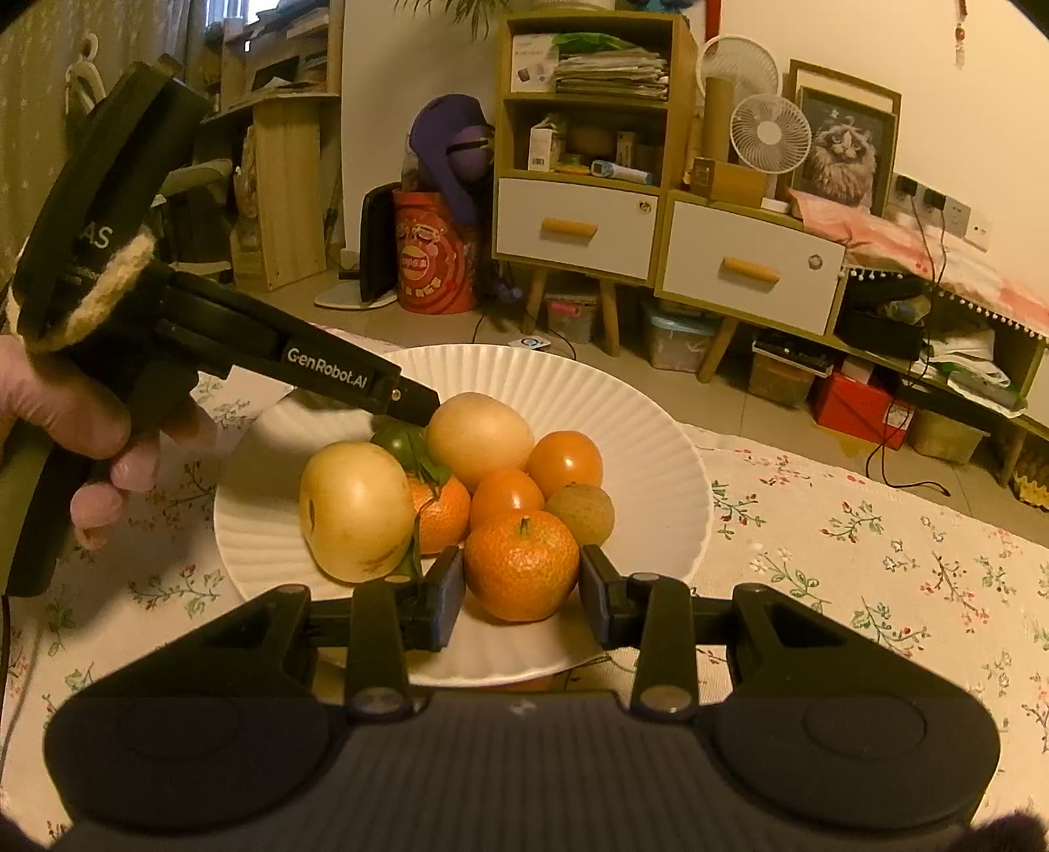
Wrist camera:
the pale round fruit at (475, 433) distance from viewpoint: 8 in.
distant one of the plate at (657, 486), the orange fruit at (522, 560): The plate.
